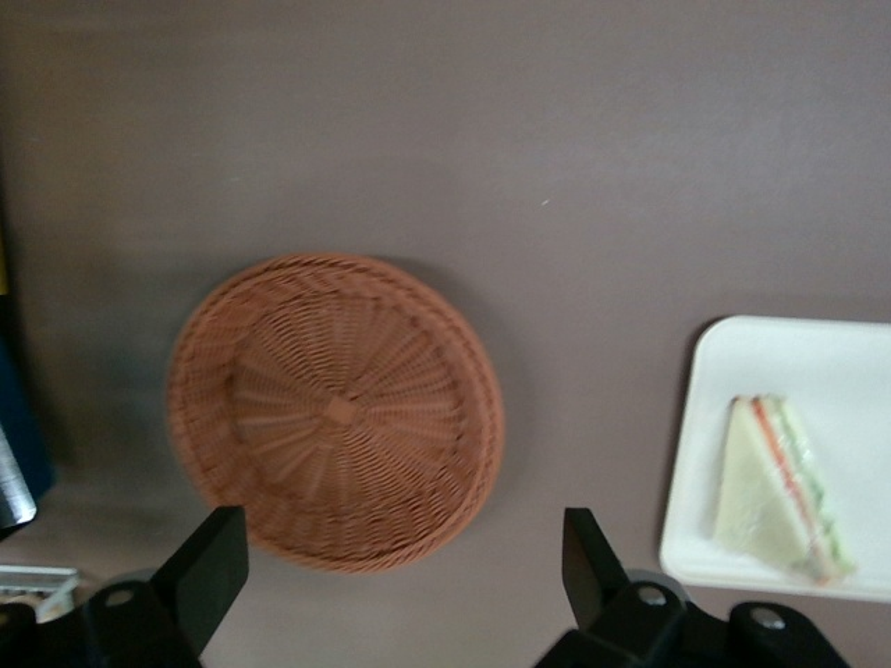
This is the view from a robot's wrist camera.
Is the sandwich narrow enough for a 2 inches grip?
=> no
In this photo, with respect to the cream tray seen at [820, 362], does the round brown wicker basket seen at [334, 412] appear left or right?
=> left
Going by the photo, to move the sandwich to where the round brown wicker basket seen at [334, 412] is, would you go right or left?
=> left
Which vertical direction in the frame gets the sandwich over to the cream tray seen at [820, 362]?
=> up
